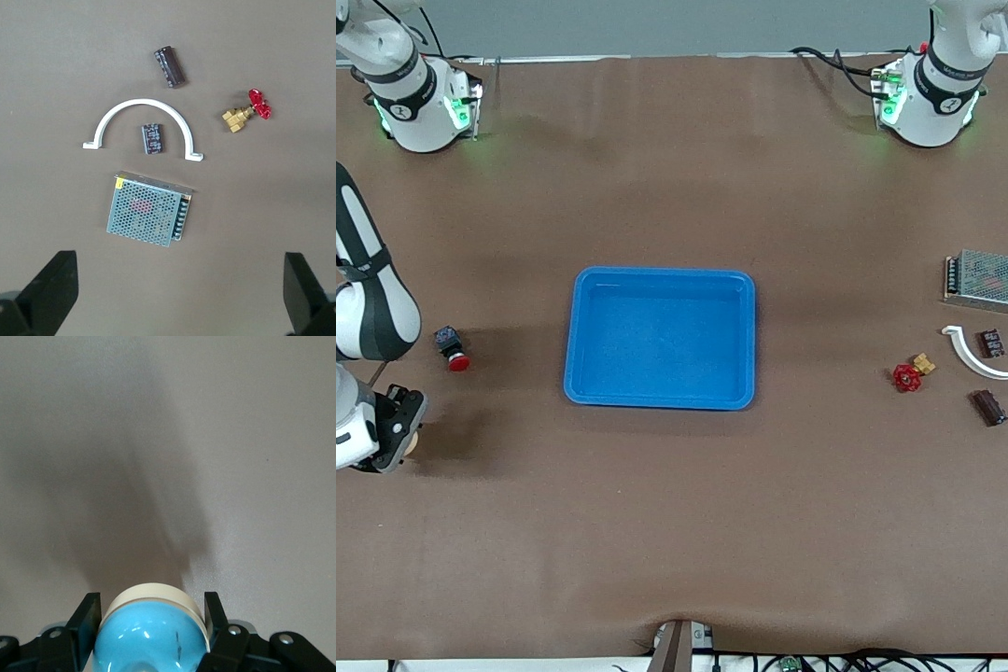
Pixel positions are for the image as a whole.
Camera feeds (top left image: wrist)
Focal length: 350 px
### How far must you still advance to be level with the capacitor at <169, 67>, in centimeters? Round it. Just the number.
40

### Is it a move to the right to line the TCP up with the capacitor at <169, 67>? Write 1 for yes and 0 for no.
0

